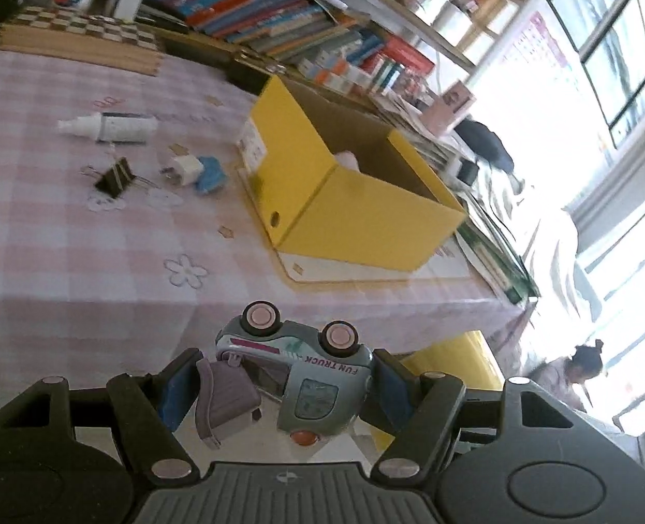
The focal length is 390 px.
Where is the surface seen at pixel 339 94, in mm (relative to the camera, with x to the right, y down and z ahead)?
(49, -426, 923)

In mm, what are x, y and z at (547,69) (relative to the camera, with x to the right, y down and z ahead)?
(1156, -953, 1522)

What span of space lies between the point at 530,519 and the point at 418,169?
546 millimetres

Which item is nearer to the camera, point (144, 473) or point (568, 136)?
point (144, 473)

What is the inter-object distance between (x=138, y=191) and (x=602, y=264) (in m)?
4.208

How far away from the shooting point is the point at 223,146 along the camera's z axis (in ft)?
1.614

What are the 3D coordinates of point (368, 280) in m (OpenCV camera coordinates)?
(0.055, 0.022, 0.462)

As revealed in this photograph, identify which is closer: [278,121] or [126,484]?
[126,484]

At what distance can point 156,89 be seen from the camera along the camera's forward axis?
507 mm

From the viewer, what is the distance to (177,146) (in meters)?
0.432

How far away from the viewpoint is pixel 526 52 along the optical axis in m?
1.394

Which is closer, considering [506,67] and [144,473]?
[144,473]

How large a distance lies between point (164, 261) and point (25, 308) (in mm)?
125

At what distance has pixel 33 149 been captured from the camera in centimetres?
29.4

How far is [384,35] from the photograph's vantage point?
3.079ft

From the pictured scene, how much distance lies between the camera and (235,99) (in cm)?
63.4

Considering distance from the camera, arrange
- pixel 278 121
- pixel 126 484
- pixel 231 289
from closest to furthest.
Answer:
pixel 126 484 < pixel 231 289 < pixel 278 121

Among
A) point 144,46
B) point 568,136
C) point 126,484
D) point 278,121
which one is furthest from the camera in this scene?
point 568,136

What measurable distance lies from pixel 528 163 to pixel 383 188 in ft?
7.236

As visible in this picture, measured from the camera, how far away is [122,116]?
0.357 m

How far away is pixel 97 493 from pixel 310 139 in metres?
0.371

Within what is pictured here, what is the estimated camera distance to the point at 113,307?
0.845ft

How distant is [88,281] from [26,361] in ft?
0.358
